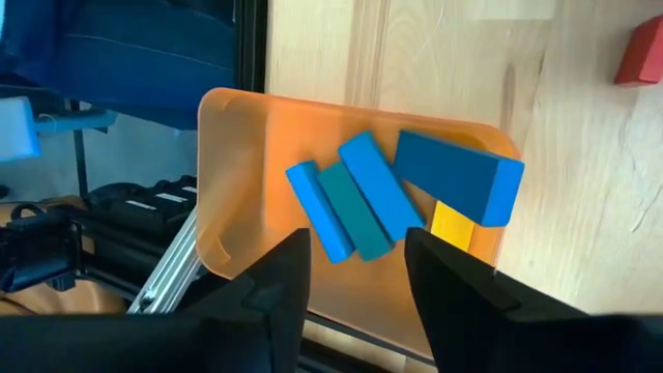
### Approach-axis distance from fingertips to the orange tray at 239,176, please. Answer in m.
0.154

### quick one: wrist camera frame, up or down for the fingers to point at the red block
up

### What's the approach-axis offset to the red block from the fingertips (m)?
0.072

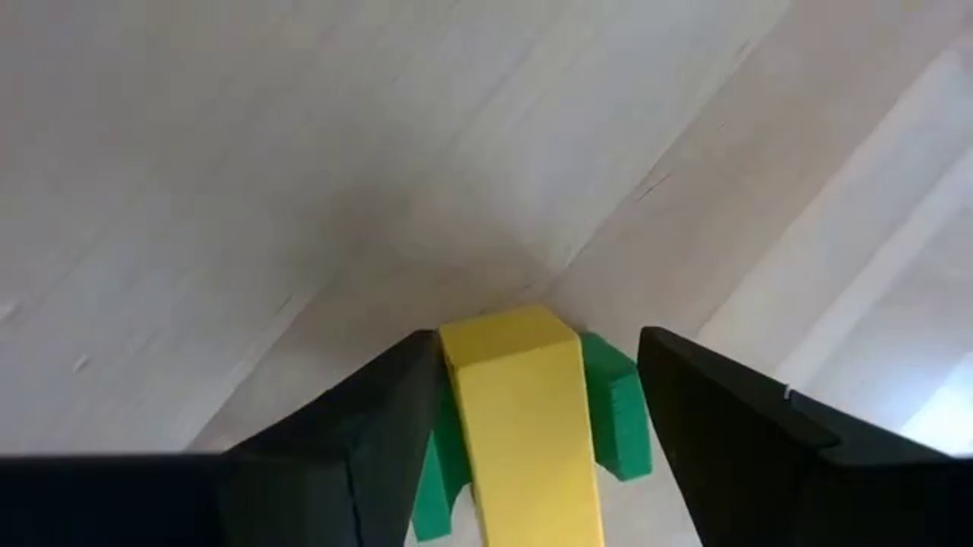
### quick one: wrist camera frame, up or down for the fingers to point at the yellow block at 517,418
down

